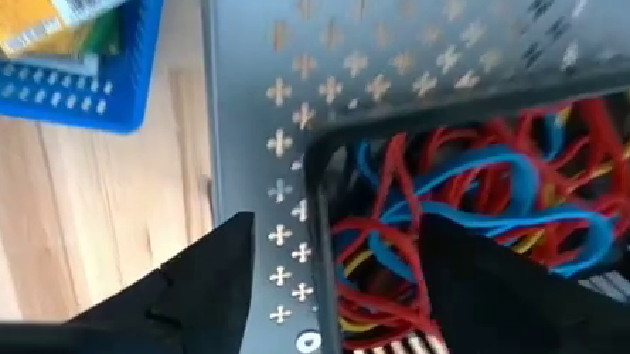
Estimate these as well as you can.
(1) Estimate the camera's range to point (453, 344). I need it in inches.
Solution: ~3.6 in
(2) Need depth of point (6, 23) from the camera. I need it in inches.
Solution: ~7.6 in
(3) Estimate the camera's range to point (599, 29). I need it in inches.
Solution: ~6.3 in
